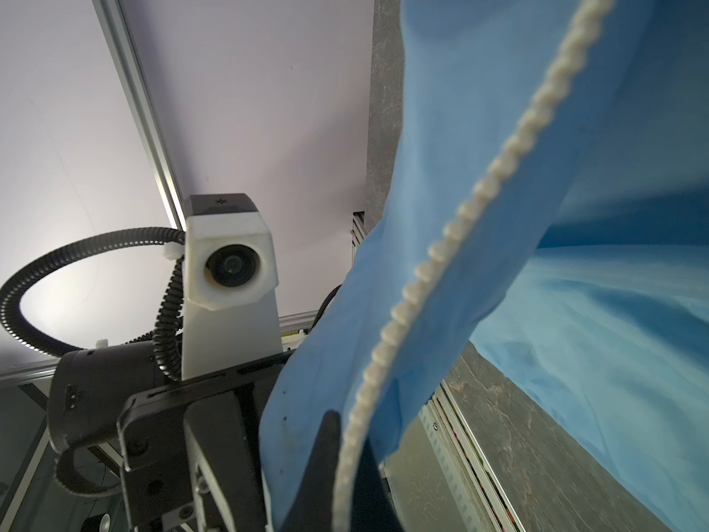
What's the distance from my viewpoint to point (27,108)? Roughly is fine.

Approx. 443 millimeters.

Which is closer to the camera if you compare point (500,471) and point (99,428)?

Point (99,428).

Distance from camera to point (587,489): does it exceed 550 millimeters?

No.

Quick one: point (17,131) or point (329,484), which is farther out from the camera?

Point (17,131).

